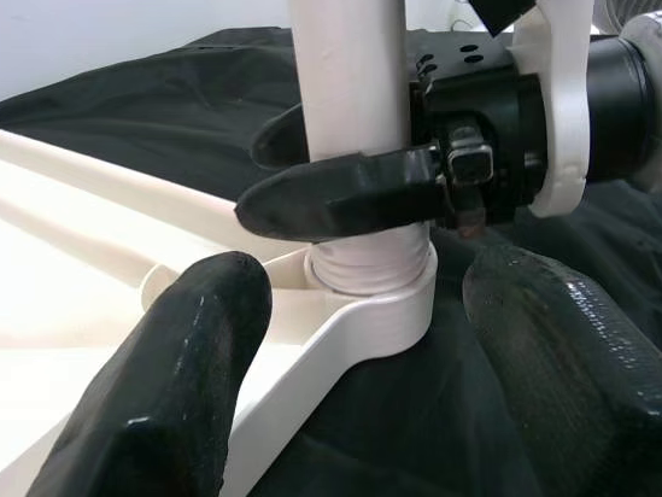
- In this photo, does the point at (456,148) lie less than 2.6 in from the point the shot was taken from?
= no
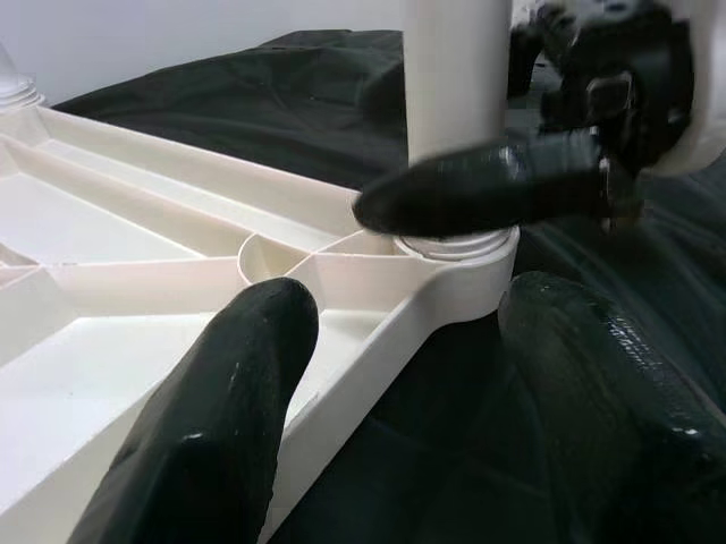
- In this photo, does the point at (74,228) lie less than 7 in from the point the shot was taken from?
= no
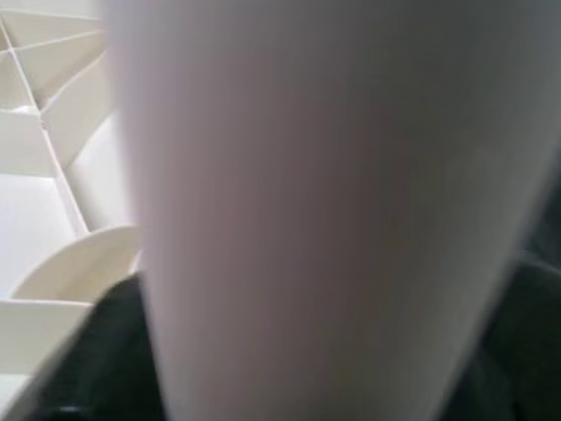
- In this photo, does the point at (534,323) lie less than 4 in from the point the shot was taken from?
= yes
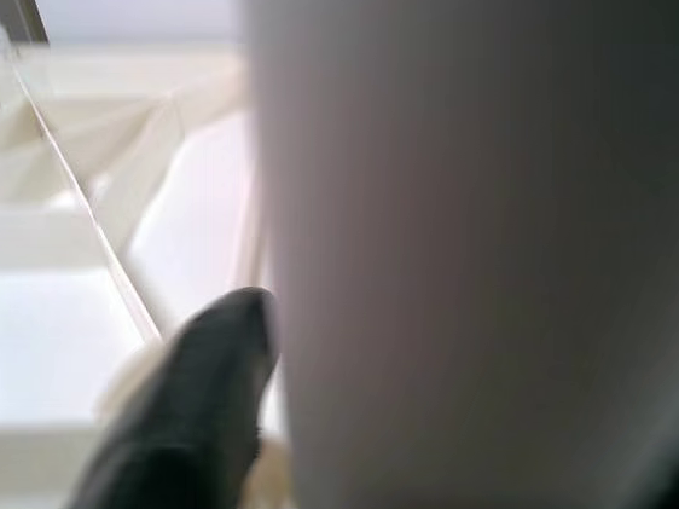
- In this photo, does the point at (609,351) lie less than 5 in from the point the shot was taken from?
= yes
